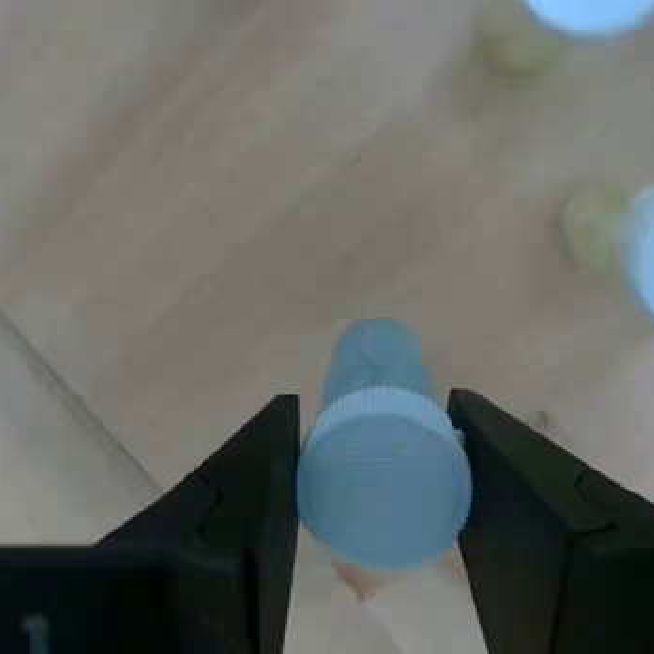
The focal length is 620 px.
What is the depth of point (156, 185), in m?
0.171
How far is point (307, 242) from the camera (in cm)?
16.8
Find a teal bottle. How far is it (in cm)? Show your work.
Position in the image: (379, 453)
Edges: (313, 424), (469, 473)
Size in pixels = √((469 − 313)² + (473 − 424)²) = 164 px
Real size ≈ 2.2 cm
Distance = focal length × real size / size in pixels = 620 × 2.2 / 164 = 8.3 cm
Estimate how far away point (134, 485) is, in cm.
25.1
